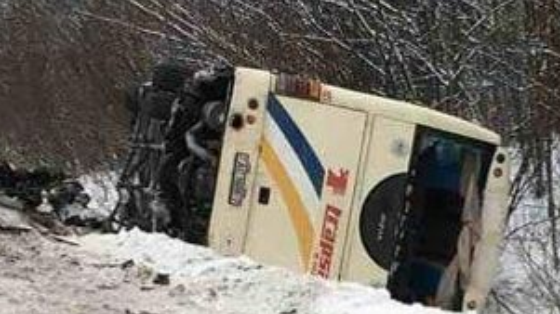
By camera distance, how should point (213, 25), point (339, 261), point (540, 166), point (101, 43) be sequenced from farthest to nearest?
point (101, 43) → point (213, 25) → point (540, 166) → point (339, 261)

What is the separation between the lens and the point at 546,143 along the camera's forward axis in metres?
12.5

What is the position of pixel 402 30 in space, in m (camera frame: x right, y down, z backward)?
(1.36, -1.40, -13.60)

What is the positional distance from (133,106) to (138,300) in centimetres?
337

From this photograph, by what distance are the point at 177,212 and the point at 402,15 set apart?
4405 mm

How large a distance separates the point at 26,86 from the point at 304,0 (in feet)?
24.5

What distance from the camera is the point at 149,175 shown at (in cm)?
1071

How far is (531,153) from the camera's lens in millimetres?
12698

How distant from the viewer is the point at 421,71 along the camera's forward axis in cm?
1357

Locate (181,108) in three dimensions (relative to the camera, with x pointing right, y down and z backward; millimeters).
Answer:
(-806, -396, -10115)

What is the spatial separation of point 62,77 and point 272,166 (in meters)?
10.5

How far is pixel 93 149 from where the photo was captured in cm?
1816

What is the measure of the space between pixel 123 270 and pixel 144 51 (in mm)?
7910

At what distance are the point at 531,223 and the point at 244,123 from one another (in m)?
3.79

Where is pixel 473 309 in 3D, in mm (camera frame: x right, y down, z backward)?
(1502, 1182, -9665)

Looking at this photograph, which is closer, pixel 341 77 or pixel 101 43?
pixel 341 77

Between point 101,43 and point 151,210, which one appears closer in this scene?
point 151,210

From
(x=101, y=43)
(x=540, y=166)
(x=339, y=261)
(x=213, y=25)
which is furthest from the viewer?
(x=101, y=43)

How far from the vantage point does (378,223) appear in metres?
9.32

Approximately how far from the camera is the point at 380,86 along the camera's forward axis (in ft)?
45.2

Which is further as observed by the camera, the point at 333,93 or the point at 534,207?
the point at 534,207

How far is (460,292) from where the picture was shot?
9.89 metres

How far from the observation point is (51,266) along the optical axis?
952 cm
